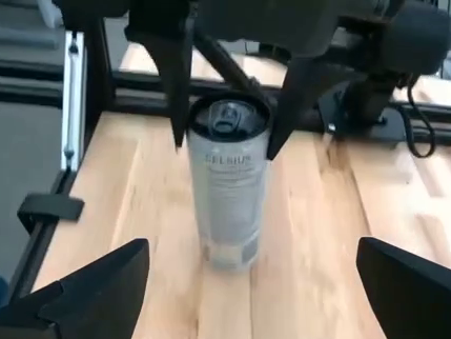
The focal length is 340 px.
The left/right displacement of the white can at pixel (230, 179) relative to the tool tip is 0.7 cm to the left.
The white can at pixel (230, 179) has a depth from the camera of 22.1 cm.
